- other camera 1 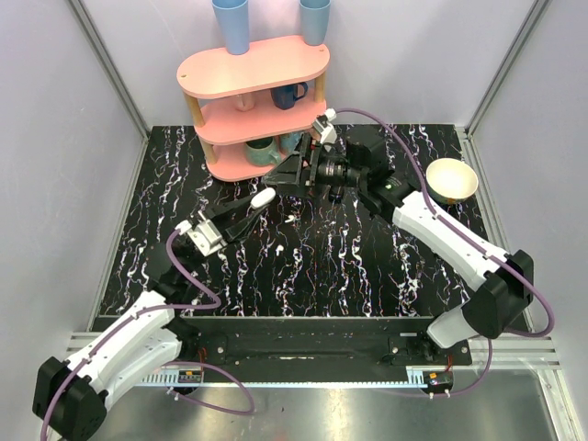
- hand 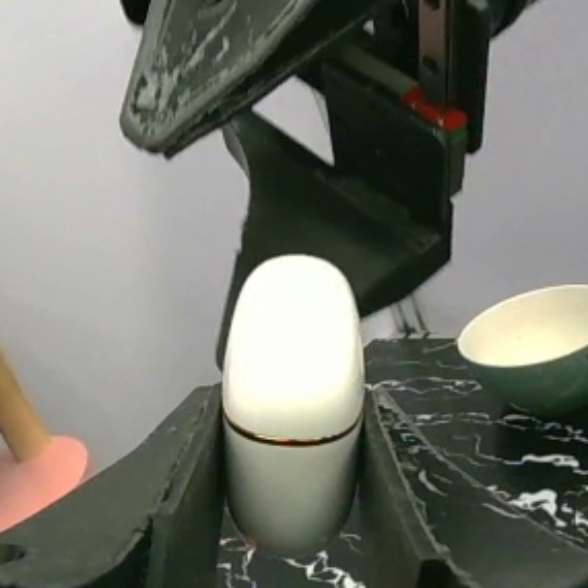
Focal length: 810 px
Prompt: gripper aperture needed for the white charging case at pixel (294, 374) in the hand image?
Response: 2.1cm

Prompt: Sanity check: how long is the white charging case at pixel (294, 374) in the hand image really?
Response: 5.0cm

